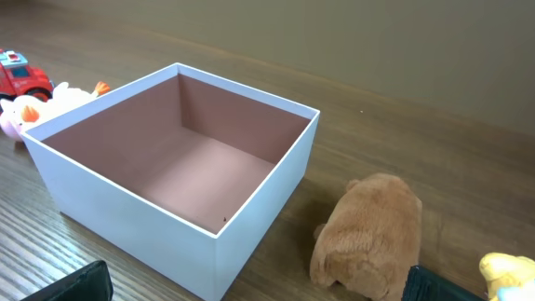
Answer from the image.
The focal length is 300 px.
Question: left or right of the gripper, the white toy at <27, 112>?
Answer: Left.

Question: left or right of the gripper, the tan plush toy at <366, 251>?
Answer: Right.

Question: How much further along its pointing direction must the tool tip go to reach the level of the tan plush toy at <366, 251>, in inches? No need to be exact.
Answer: 4in.

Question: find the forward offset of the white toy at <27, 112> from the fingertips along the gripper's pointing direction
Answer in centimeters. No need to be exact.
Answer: 26cm.

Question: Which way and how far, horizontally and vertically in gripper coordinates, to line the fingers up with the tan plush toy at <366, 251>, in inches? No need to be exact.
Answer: Right: 3in / down: 3in.

